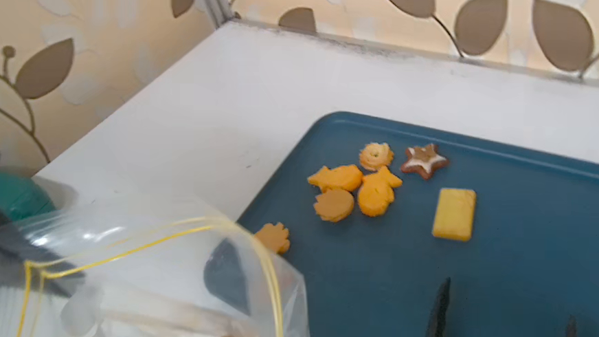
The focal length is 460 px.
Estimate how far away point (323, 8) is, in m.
0.749
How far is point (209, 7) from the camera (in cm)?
90.6
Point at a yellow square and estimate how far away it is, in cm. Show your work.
Pixel: (456, 207)
Endpoints: (451, 239), (457, 189)
Size in the image = √((457 − 451)² + (239 − 189)²) = 50 px
Physical size ≈ 5.0 cm
Depth = focal length × physical size ÷ size in the image = 460 × 5.0 ÷ 50 = 46.0 cm
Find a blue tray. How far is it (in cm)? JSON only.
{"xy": [556, 256], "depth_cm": 40.3}
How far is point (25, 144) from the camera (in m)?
0.711
